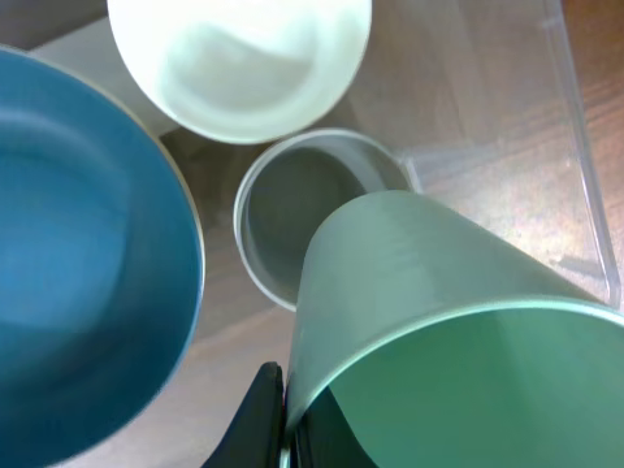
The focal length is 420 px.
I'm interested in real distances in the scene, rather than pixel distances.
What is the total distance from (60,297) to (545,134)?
0.35 m

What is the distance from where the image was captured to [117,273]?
243 mm

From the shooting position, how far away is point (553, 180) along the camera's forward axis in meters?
0.33

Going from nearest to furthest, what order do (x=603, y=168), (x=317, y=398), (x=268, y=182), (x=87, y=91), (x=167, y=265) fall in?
(x=317, y=398)
(x=87, y=91)
(x=167, y=265)
(x=268, y=182)
(x=603, y=168)

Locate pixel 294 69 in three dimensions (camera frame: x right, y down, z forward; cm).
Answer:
(-1.0, -9.5, 24.4)

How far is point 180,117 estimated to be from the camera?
0.20m

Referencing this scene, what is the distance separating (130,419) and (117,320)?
2.32 inches

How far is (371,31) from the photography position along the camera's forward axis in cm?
27.4

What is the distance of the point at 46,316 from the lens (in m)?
0.24

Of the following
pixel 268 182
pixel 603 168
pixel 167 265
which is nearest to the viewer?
pixel 167 265

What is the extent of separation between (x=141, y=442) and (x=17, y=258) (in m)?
0.16

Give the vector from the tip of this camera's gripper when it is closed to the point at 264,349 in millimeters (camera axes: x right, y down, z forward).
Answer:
(-30, 49, 209)

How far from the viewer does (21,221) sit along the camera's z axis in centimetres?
22.8

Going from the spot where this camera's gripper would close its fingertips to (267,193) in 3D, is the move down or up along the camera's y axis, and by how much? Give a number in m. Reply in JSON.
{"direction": "up", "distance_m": 0.061}

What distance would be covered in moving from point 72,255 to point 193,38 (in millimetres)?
143

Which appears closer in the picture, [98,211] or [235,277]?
[98,211]

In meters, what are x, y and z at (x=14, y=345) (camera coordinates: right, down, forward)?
(-0.171, 0.064, 0.234)

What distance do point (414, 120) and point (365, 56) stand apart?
0.05m

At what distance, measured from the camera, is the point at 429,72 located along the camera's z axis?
0.29 metres

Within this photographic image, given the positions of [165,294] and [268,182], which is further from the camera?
[268,182]

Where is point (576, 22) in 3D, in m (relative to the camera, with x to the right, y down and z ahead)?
(0.186, -0.149, 0.303)

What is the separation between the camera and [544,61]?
0.997 ft

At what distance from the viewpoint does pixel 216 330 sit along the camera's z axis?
0.963ft

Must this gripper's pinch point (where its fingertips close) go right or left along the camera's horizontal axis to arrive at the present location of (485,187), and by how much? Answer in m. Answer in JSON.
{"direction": "right", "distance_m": 0.132}

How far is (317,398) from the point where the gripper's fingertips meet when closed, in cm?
2.3

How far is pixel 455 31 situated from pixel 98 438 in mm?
325
